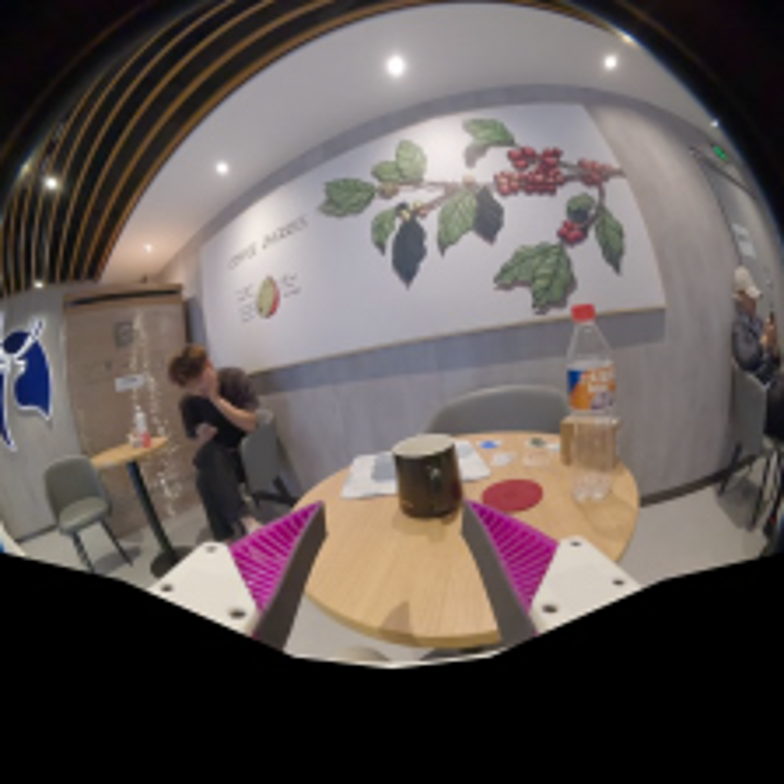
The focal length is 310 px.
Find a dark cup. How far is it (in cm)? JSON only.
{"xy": [425, 477], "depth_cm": 39.9}
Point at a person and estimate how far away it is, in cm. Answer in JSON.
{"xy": [218, 435], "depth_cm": 159.0}
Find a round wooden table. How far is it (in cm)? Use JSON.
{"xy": [393, 579], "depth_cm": 29.3}
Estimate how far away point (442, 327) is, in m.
1.420
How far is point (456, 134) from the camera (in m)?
1.106
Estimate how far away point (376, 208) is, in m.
1.383
